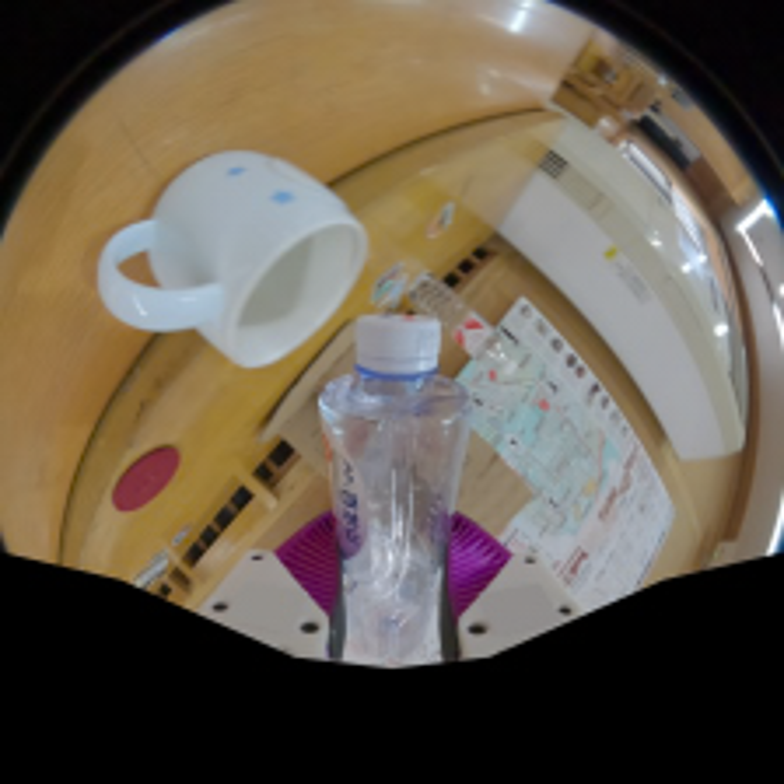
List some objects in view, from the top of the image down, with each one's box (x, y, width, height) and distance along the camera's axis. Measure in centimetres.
1. white mug: [98, 150, 270, 218]; 8.5 cm
2. paper map: [458, 298, 218, 314]; 72.6 cm

